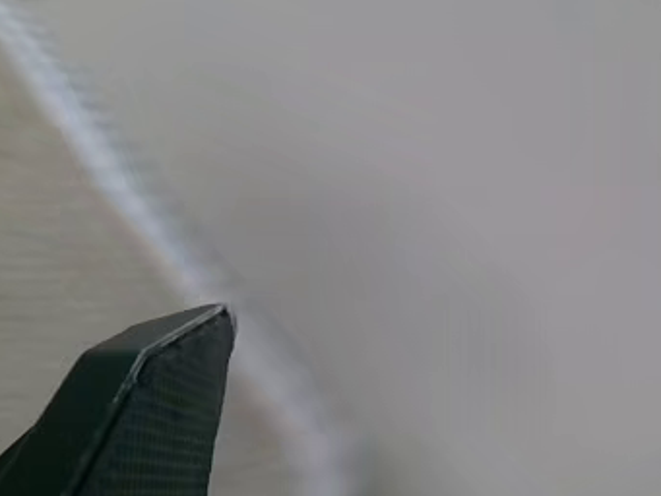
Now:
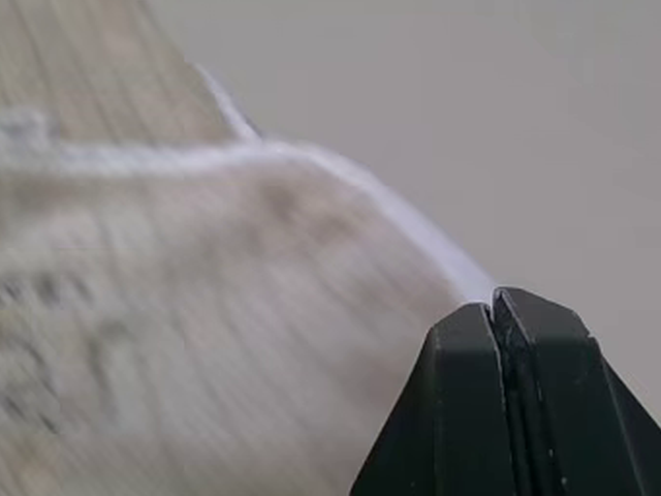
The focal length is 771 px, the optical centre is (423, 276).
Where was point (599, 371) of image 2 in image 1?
on the gripper
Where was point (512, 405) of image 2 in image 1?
on the gripper
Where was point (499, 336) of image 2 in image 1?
on the gripper
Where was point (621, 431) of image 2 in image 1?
on the gripper
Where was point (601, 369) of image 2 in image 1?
on the gripper
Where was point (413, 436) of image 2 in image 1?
on the gripper
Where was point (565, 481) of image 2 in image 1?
on the gripper
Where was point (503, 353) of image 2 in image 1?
on the gripper
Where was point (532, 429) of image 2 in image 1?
on the gripper
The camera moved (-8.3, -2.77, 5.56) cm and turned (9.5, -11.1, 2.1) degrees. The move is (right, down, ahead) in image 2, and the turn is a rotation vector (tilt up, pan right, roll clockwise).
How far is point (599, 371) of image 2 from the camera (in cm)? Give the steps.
In image 1: it moves with the camera, so can't triangulate
Estimated depth ≈ 7.3 cm
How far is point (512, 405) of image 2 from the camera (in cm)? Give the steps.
In image 1: it moves with the camera, so can't triangulate
Estimated depth ≈ 7.3 cm
